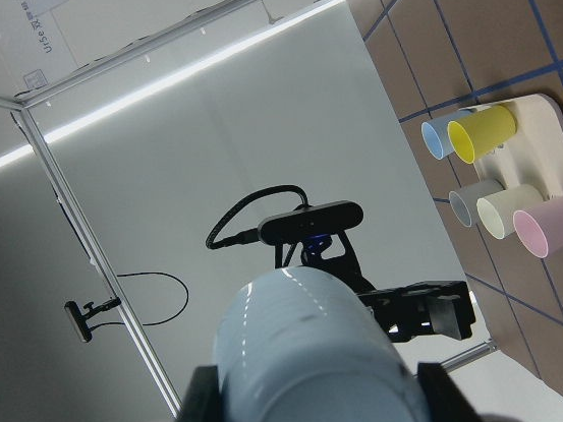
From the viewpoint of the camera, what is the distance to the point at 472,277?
1.30 metres

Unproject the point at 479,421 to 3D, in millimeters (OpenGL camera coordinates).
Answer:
(48, -51, -114)

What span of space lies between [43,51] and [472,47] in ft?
7.03

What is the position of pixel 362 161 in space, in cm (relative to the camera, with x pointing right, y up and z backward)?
(39.4, 24.2, -229.5)

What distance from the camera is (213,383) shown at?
0.14m

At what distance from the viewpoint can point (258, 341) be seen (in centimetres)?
14.6

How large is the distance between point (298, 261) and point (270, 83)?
74.07 inches

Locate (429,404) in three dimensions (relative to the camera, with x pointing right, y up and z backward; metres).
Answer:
(0.043, -0.056, -0.136)

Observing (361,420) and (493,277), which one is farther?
(493,277)

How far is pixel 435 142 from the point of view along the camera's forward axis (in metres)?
0.88

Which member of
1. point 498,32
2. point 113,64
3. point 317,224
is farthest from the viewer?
point 113,64

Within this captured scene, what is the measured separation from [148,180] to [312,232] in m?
2.02

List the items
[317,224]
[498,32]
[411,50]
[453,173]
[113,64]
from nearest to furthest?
1. [317,224]
2. [498,32]
3. [411,50]
4. [453,173]
5. [113,64]

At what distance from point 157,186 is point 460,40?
1.76 metres

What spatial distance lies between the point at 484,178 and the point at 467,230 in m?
0.25

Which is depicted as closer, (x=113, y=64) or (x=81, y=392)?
(x=113, y=64)

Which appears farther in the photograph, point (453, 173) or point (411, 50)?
point (453, 173)

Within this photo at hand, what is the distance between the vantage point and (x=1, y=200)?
2.19 m

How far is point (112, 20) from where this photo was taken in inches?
88.81

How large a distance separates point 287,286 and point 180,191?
7.153ft

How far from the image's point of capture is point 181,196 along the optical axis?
2.30 m

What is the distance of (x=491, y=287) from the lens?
120.1 cm

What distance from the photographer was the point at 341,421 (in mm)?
125
